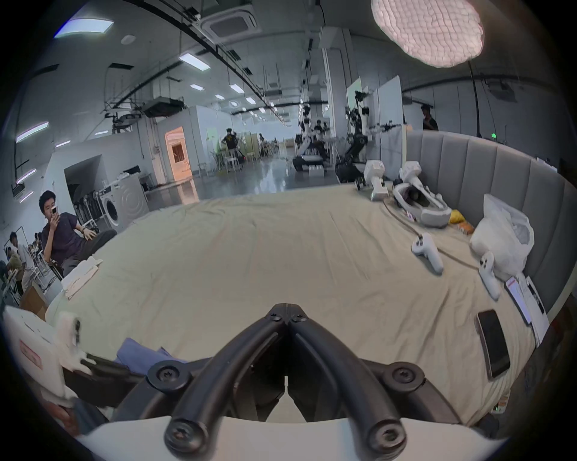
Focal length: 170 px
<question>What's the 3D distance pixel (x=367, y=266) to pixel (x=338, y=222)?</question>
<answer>0.23 m</answer>
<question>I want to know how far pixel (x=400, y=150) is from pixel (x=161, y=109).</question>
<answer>7.55 m</answer>
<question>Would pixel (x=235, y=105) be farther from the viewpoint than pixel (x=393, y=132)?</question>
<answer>Yes</answer>
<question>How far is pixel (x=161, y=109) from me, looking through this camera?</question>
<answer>4.10 m</answer>
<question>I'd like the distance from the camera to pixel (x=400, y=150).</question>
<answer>2.06 m</answer>
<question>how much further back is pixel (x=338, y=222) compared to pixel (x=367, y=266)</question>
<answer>0.20 m</answer>
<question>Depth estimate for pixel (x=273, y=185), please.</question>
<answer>3.14 m</answer>
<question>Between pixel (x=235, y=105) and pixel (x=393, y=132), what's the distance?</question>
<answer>6.63 m</answer>
